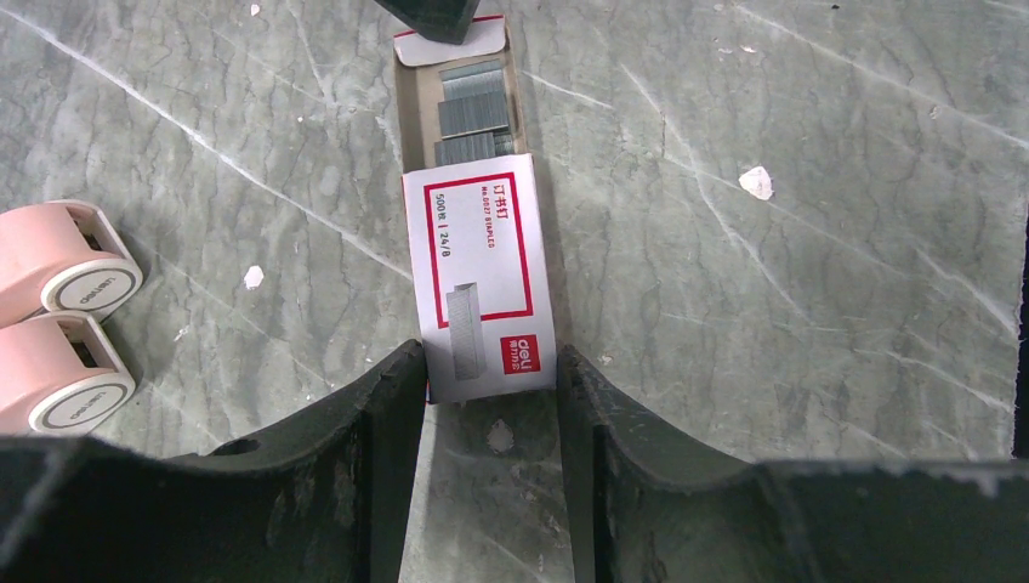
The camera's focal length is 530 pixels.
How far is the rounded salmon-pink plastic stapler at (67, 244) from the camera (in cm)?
16.0
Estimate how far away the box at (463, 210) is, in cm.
15.4
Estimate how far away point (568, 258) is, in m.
0.16
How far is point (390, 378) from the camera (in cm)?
11.5
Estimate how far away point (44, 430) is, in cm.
15.1
